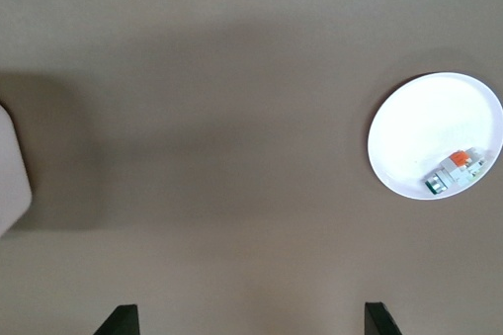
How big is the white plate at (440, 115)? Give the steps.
Physical size ≈ 18.8 cm
Edges: (372, 167), (500, 103)
Size in pixels = sqrt((500 - 372)^2 + (167 - 103)^2) = 143 px
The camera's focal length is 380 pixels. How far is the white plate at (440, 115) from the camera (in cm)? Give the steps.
Distance = focal length * physical size / size in pixels = 380 * 18.8 / 143 = 50.0 cm
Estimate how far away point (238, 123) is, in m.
0.54
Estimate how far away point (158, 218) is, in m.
0.61
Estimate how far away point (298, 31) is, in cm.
48.9
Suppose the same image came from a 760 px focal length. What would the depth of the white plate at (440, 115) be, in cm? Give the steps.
Distance = focal length * physical size / size in pixels = 760 * 18.8 / 143 = 99.9 cm
